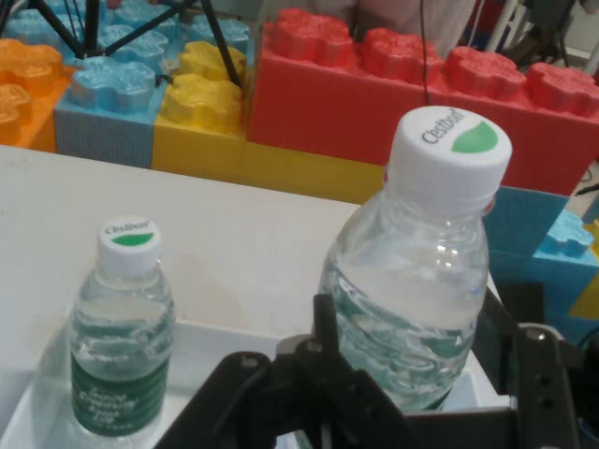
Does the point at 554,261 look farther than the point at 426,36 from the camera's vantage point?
Yes

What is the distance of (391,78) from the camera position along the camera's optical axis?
0.90 metres

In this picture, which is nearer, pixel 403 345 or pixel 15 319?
pixel 403 345

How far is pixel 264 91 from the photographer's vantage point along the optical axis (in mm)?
889

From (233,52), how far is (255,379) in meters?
1.04

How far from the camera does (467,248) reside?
16.4 cm

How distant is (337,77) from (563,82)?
1.276ft

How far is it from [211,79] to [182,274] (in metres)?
0.58

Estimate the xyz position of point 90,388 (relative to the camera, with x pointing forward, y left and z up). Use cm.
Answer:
(34.3, 12.6, -10.0)

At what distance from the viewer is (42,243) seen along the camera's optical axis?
0.54 metres

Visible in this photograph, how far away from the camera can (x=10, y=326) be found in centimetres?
46.2

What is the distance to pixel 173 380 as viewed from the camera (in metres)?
0.44

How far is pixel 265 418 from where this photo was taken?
128mm

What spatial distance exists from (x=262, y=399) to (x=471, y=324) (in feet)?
0.24

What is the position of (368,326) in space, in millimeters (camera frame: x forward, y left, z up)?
(173, -21, -32)

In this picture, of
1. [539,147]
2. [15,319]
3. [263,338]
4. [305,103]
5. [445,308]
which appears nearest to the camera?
[445,308]

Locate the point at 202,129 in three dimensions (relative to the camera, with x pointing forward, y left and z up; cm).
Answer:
(93.4, 16.1, 15.5)

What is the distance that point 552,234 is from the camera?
45.67 inches

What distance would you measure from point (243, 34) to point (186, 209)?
2.209 feet

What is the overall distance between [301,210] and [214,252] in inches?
5.31

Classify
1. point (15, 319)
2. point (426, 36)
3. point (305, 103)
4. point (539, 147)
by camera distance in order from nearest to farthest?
point (15, 319), point (305, 103), point (539, 147), point (426, 36)

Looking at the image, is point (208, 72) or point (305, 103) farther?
point (208, 72)

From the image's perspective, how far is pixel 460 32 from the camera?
1078 millimetres
